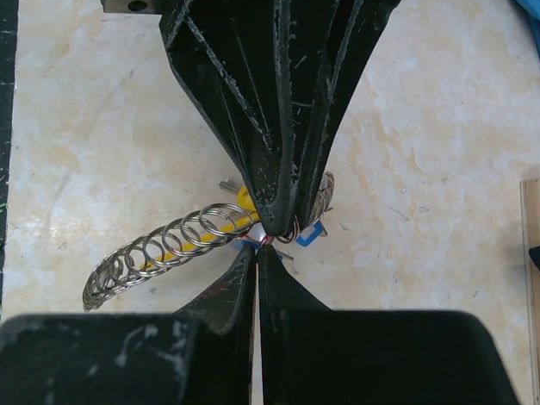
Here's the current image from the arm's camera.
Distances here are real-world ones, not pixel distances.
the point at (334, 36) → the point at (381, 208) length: 21.4 centimeters.
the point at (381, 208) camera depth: 28.2 centimeters.
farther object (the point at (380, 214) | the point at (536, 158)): The point at (536, 158).
